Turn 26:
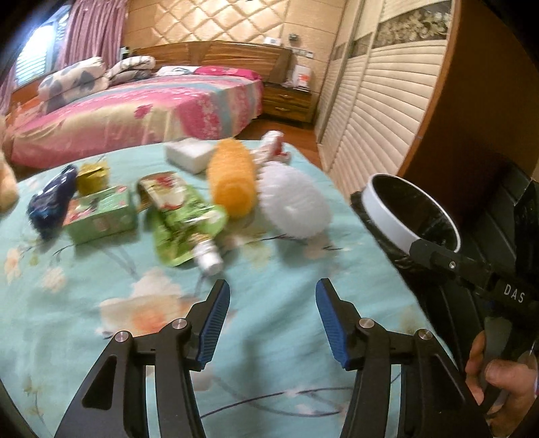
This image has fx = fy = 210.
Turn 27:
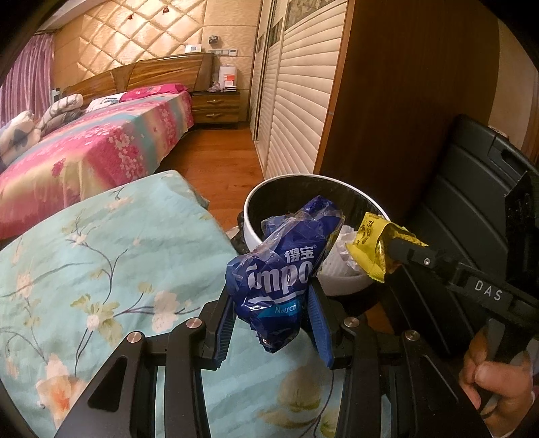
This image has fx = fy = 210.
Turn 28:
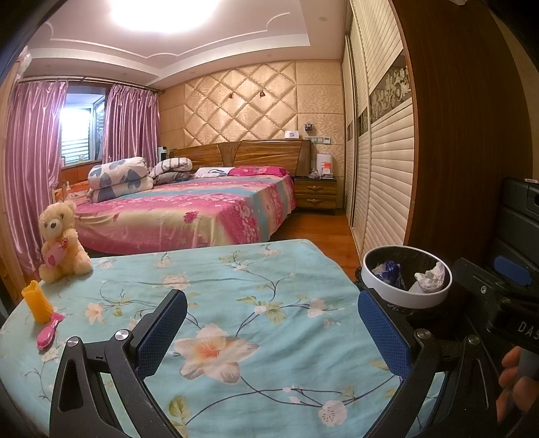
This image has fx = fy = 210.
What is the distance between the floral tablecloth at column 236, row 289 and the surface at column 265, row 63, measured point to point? 2.955 m
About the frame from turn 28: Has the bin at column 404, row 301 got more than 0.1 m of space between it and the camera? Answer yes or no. yes
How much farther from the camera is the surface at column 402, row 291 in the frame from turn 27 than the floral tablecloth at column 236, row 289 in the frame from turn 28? 0.230 m
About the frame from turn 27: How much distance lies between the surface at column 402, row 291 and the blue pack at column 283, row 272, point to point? 0.616 m
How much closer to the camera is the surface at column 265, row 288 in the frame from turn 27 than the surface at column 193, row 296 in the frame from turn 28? 0.200 m
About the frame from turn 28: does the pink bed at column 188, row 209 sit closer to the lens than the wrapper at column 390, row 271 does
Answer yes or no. no
